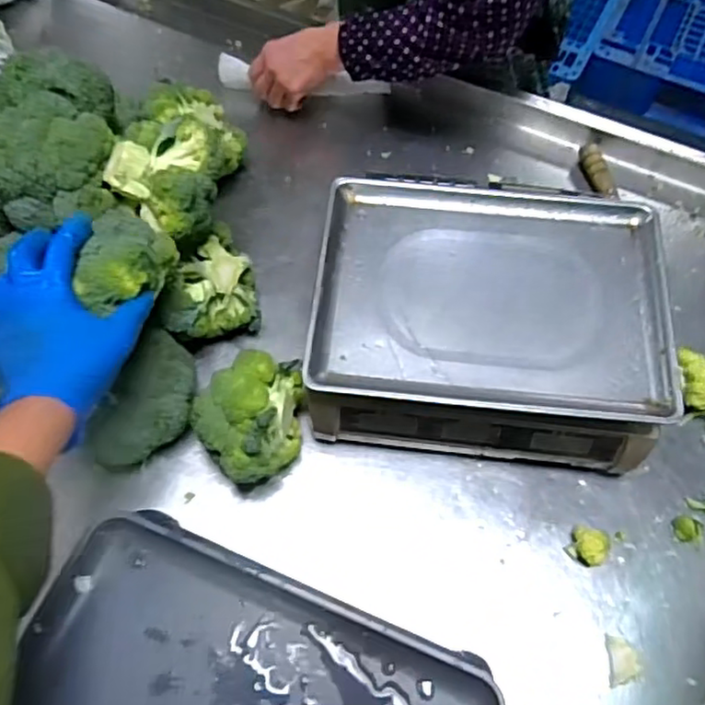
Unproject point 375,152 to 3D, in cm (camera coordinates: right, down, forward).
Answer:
(3.2, -27.0, 85.1)

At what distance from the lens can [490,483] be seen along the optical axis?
0.65m

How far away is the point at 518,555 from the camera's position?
0.62 m

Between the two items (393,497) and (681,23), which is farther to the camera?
(681,23)

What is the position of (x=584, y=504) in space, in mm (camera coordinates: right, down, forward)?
(236, 155, 642)

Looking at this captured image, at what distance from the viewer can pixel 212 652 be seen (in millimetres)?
470

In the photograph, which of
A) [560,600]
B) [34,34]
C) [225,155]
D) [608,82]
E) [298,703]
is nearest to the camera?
[298,703]

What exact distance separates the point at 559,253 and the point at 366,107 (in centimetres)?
40.8

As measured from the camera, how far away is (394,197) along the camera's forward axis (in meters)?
0.67

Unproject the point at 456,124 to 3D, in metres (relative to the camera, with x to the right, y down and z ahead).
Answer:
(0.144, -0.318, 0.881)

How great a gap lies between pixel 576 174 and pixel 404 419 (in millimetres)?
454

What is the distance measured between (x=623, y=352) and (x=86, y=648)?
1.690 feet

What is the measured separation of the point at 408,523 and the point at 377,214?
1.057 feet

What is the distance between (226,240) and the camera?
2.290 ft

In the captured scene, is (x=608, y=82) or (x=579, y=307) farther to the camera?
(x=608, y=82)

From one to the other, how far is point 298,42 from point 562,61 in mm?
1338

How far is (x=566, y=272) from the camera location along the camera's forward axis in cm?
63.6

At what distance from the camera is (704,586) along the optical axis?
608 mm

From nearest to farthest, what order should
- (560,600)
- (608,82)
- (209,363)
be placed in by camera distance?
(560,600), (209,363), (608,82)

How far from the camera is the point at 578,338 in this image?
1.985 feet

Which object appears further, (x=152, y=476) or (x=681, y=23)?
(x=681, y=23)

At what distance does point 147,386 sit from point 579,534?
1.449 feet

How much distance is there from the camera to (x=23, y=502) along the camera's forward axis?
384mm
